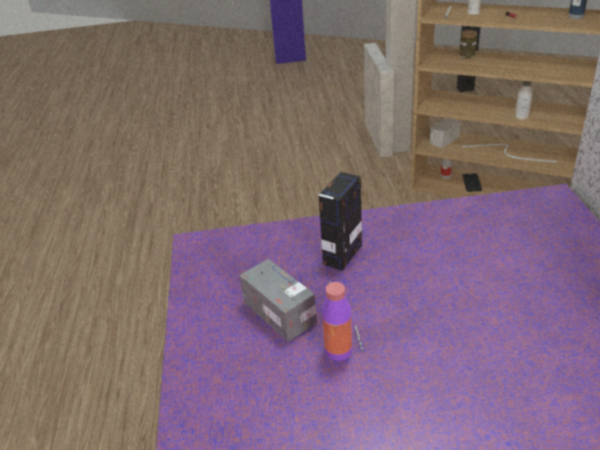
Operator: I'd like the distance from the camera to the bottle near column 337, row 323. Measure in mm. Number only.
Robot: 980
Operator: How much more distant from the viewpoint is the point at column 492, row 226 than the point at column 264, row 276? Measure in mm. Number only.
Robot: 186
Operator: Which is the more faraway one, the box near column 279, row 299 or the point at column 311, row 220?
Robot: point at column 311, row 220
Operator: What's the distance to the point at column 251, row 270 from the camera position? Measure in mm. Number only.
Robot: 1128
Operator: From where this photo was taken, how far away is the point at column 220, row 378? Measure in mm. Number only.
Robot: 1019
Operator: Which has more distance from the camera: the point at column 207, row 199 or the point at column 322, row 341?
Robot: point at column 207, row 199
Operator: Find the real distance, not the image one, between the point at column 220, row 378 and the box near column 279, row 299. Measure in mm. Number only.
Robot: 164
